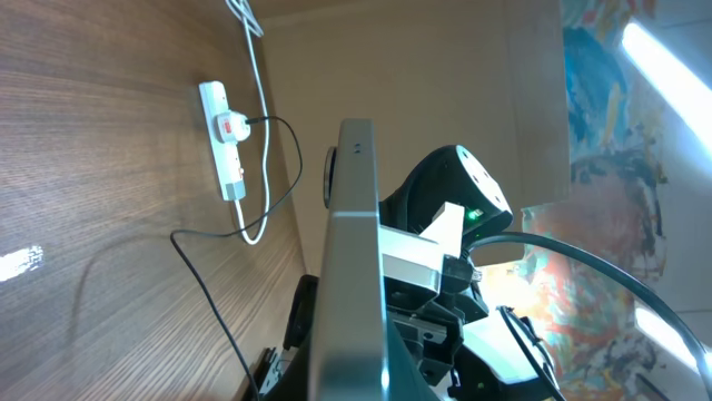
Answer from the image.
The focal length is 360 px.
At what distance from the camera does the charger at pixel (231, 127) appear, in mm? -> 588 mm
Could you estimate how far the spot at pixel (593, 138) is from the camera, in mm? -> 2281 mm
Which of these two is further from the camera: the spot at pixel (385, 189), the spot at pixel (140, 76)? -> the spot at pixel (385, 189)
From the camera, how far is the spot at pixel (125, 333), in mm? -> 370 mm
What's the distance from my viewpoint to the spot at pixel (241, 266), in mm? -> 662 mm
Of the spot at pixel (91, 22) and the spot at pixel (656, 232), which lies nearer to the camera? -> the spot at pixel (91, 22)
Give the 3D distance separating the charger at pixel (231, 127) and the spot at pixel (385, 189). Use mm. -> 528 mm
